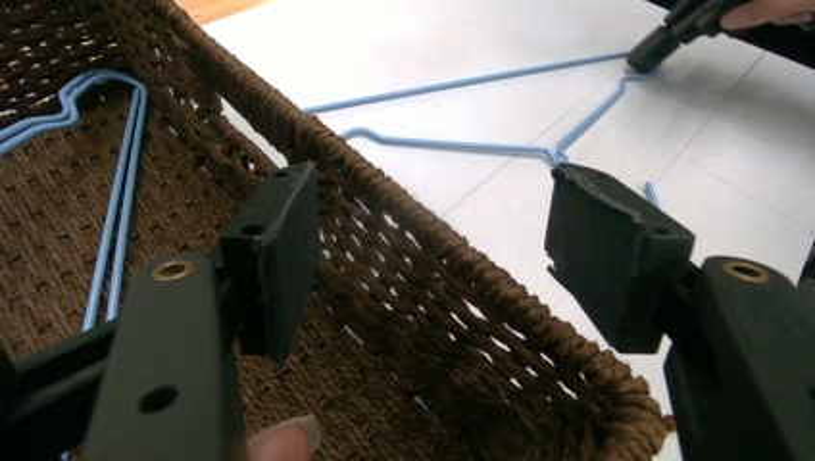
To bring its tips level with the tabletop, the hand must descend 13.8 cm.
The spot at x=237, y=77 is 10.9 cm above the tabletop.
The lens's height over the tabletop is 22.3 cm.
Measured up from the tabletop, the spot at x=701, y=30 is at 5.9 cm.
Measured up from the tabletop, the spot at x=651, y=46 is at 3.0 cm.
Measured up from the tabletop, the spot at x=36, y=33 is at 5.4 cm.
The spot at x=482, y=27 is 0.0 cm above the tabletop.
